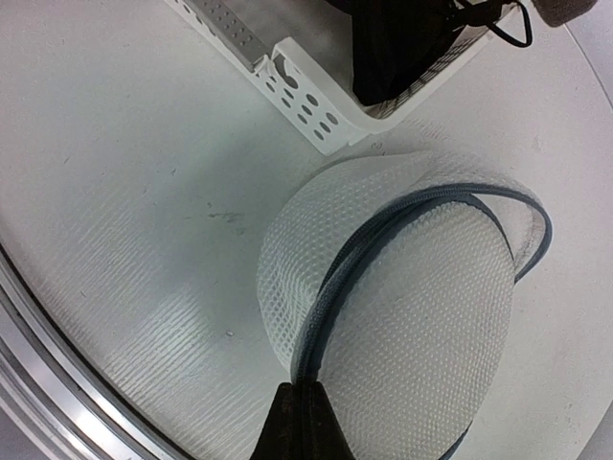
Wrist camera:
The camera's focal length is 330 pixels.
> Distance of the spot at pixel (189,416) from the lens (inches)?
Approximately 7.9 in.
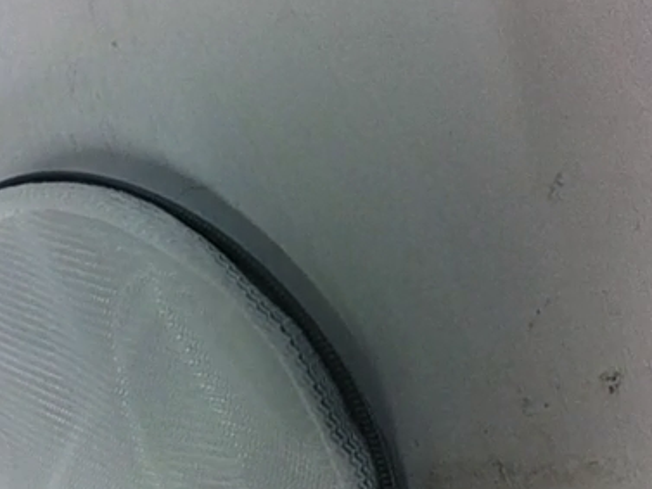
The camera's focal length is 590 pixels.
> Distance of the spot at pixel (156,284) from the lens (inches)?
Approximately 3.8 in.
